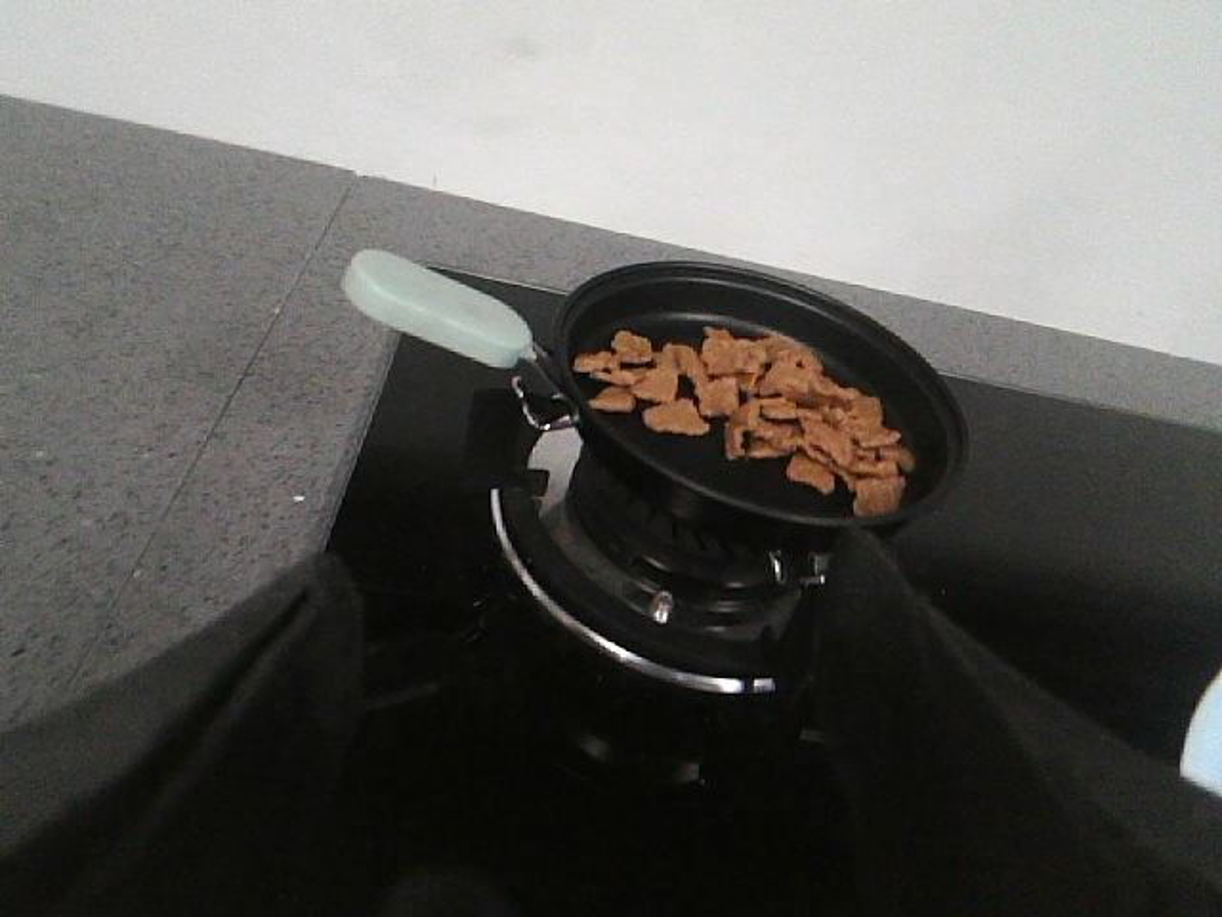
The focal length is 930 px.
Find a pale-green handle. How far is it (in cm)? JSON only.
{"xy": [401, 295], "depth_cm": 29.4}
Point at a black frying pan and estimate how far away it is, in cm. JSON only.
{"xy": [663, 300], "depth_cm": 41.7}
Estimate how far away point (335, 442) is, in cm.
40.7
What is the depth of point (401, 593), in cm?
34.9
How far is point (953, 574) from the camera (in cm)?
43.0
